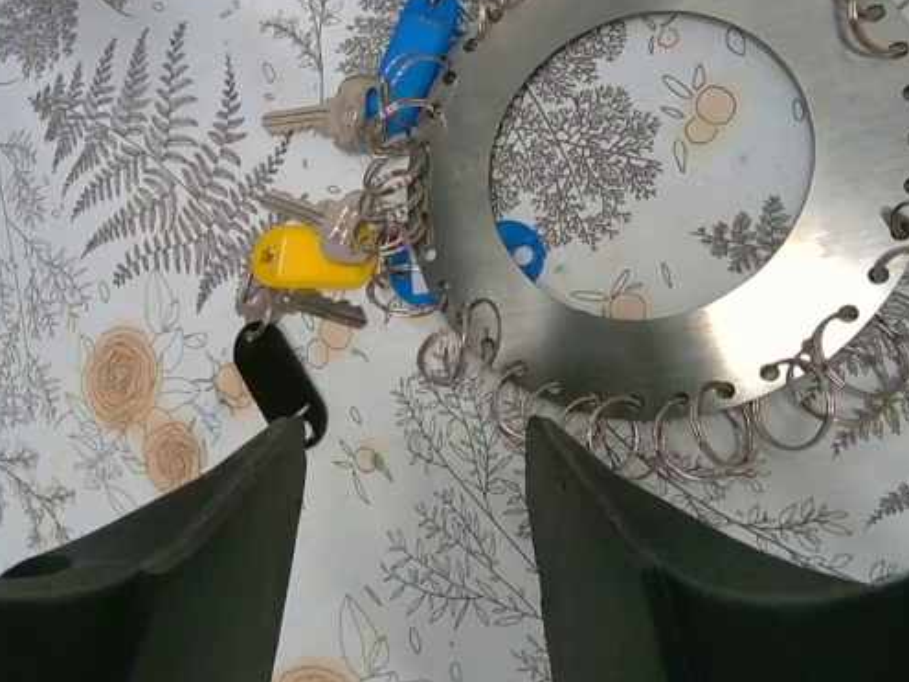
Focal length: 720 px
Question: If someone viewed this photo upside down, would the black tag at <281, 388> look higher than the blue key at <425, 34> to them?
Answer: yes

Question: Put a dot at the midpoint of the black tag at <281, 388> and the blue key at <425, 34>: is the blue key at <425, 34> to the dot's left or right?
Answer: right

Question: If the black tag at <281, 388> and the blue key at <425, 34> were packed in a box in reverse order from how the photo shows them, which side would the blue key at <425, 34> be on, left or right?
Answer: left

